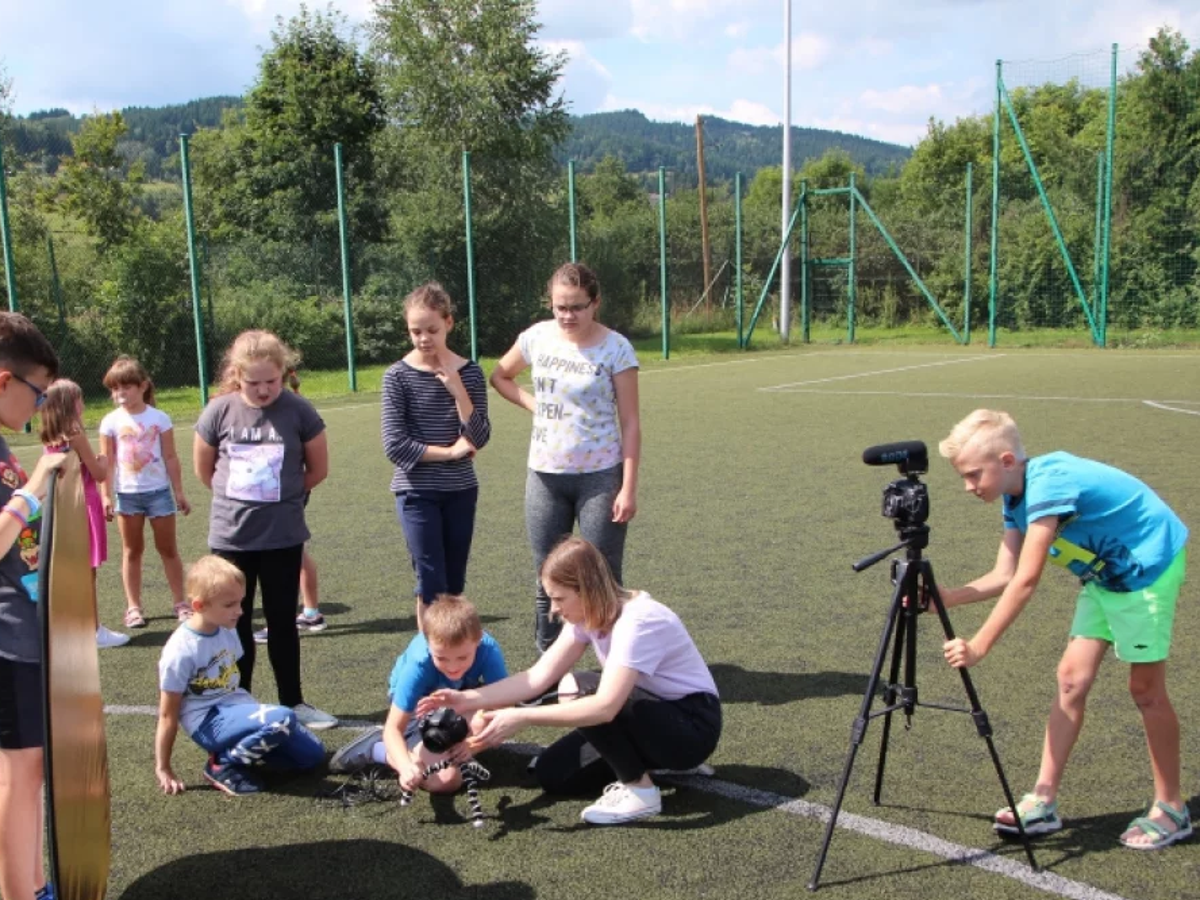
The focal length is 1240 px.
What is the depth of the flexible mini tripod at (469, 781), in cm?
447.3
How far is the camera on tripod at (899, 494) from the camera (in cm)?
365.6
